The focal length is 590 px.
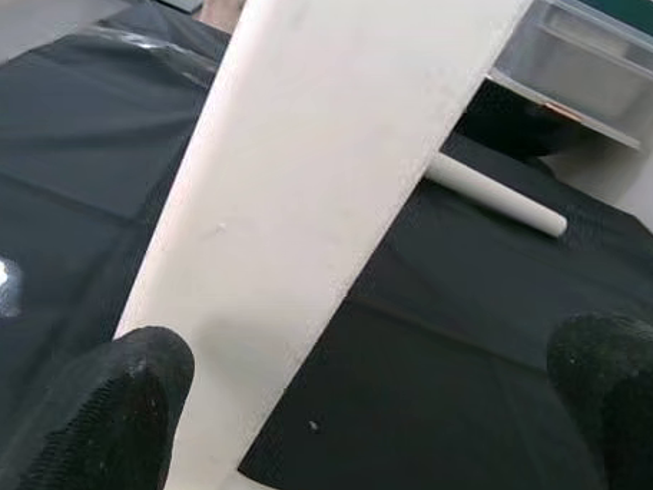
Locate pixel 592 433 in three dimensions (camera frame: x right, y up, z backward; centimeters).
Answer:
(4.0, -2.9, -8.7)

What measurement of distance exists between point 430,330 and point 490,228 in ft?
0.859

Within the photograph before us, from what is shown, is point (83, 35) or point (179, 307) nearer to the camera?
point (179, 307)

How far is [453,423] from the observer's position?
334mm

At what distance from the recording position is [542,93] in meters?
0.937

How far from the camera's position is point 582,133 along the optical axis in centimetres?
100.6

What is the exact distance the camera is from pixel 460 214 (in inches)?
24.80

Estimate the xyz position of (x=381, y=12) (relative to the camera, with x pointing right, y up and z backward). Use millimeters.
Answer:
(9, 39, -100)

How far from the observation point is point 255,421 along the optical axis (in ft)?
0.411

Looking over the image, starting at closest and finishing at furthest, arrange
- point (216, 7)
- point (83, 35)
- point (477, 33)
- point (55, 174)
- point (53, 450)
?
point (53, 450)
point (477, 33)
point (55, 174)
point (83, 35)
point (216, 7)

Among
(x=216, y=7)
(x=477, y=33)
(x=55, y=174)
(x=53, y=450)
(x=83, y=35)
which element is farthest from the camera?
(x=216, y=7)

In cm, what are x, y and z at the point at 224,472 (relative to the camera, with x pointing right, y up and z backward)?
(-2.3, -5.2, -13.2)

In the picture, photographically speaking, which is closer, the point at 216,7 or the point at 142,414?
the point at 142,414

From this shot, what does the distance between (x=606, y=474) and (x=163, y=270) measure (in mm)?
84

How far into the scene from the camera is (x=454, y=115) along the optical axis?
0.107 metres

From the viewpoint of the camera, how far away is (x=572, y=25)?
892mm

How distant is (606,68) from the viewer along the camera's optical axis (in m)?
0.920

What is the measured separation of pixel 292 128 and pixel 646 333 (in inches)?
2.58

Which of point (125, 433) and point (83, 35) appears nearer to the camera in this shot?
point (125, 433)

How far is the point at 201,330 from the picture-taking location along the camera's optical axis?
117 millimetres

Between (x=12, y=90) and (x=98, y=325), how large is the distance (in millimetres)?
255

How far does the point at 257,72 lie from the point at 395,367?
28.0 cm

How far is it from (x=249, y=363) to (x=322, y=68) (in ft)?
0.195
